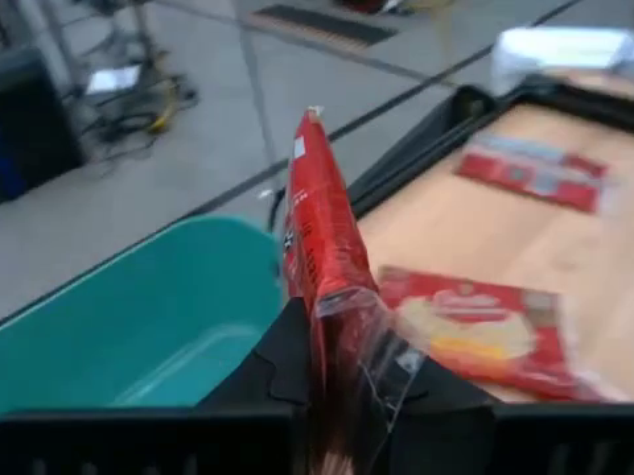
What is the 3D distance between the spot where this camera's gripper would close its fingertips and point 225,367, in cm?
28.0

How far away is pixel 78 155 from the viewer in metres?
2.282

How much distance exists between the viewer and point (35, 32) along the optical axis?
257.6 cm

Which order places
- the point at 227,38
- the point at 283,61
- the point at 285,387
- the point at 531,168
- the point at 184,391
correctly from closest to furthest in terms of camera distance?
1. the point at 285,387
2. the point at 184,391
3. the point at 531,168
4. the point at 283,61
5. the point at 227,38

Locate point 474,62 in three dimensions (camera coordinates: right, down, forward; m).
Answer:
(1.110, -1.240, 3.114)

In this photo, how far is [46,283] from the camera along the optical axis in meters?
1.652

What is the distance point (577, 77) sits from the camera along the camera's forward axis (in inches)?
29.73

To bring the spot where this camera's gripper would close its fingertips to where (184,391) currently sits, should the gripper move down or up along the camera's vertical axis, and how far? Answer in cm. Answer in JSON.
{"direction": "down", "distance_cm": 10.8}

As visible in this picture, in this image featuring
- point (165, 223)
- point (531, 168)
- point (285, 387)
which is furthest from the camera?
point (165, 223)

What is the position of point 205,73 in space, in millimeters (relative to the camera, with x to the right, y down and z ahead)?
(-859, -1258, 3223)

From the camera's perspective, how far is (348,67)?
3.143 m

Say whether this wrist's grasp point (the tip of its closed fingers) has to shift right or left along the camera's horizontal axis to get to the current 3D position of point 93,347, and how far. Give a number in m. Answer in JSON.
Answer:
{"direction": "left", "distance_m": 0.165}

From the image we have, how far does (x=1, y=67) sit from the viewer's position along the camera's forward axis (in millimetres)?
1906

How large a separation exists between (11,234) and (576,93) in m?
2.200

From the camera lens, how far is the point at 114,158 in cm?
235.8

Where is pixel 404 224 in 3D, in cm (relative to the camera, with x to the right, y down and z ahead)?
(10.0, -1.4, 50.4)

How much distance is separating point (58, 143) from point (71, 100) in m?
0.658

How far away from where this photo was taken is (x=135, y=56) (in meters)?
3.055

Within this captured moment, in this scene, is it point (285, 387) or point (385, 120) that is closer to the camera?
point (285, 387)

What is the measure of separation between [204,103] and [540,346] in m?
2.824

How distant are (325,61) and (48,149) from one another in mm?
2043

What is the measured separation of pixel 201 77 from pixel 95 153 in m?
1.124

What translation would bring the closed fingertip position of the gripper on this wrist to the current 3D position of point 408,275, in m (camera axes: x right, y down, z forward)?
(0.088, 0.017, 0.322)

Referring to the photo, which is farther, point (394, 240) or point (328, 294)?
point (394, 240)

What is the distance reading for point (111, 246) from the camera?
1808 millimetres

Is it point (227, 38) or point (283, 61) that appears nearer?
point (283, 61)

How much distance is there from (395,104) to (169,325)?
256.9 centimetres
